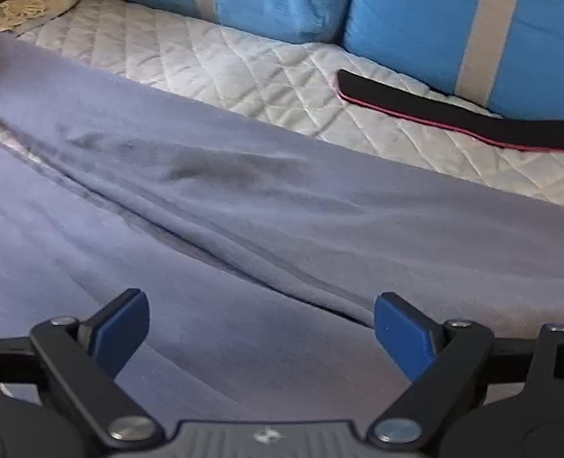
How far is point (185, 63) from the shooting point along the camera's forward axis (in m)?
0.51

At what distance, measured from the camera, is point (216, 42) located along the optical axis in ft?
1.85

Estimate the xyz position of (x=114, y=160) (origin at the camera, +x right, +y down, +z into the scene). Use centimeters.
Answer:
(-12.9, -5.2, 32.8)

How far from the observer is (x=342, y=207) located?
1.027 feet

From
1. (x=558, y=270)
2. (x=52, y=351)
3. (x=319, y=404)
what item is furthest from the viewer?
(x=558, y=270)

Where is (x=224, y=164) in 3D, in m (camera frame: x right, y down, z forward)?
(-0.042, -0.047, 0.328)

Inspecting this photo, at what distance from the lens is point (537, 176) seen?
404 millimetres

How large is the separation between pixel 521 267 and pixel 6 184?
15.12 inches

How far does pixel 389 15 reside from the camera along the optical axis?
509mm

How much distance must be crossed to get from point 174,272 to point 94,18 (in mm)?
558

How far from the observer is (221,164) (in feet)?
1.07

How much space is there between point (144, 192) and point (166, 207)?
0.02 meters

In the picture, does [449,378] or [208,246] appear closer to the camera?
[449,378]

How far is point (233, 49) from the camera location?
0.54 metres

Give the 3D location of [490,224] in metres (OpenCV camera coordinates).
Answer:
(0.159, -0.001, 0.321)

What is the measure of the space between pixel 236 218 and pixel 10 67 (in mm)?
314

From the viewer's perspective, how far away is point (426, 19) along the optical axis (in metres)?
0.49

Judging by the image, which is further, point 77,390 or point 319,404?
point 319,404

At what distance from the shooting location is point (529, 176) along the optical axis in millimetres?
406

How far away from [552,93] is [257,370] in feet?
1.50

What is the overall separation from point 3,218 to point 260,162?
0.19 metres

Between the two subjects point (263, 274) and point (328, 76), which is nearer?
point (263, 274)

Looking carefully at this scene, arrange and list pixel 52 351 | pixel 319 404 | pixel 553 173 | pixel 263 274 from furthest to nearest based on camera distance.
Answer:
pixel 553 173, pixel 263 274, pixel 319 404, pixel 52 351
